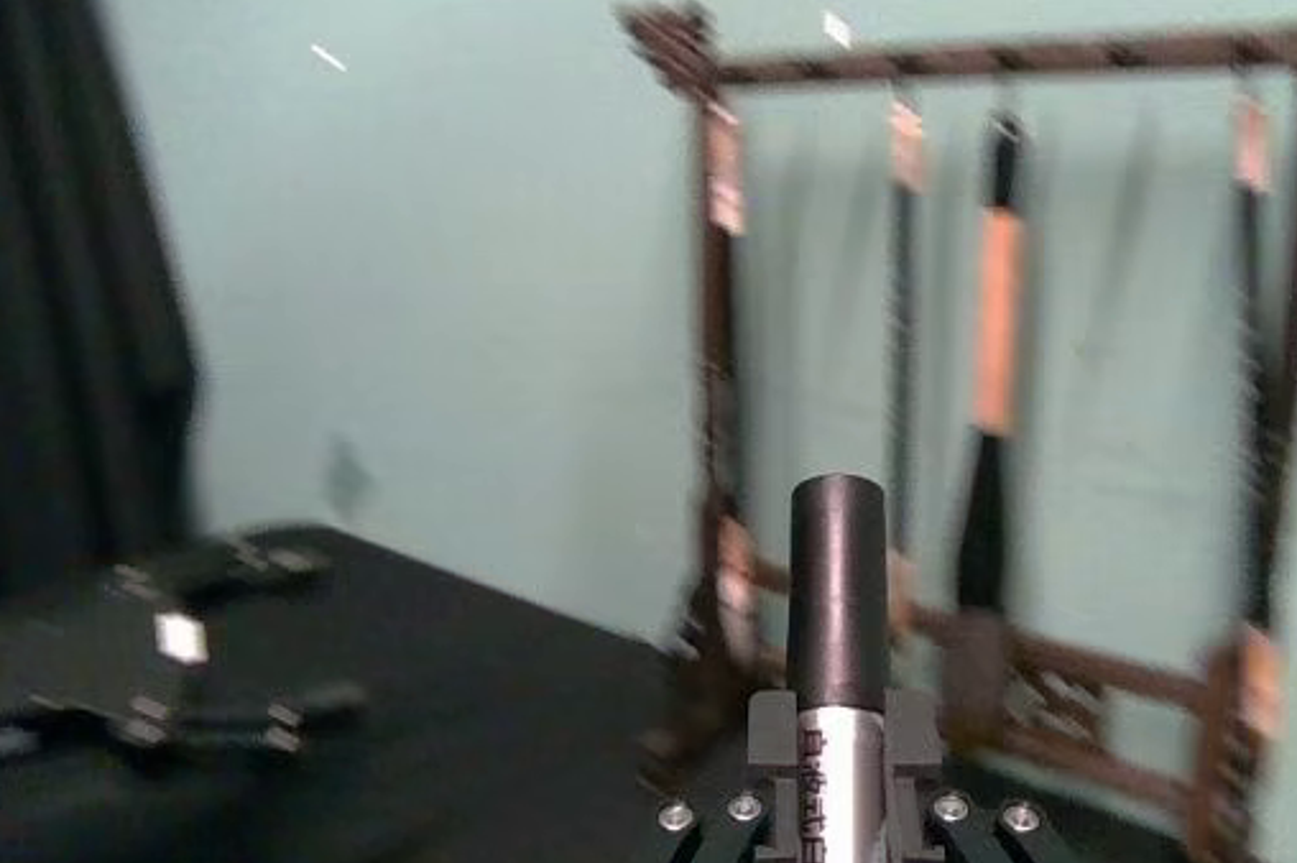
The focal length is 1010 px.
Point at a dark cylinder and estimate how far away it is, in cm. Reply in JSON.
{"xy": [836, 598], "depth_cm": 16.3}
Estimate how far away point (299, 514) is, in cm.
85.0
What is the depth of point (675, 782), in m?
0.49
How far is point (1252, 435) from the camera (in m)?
0.33
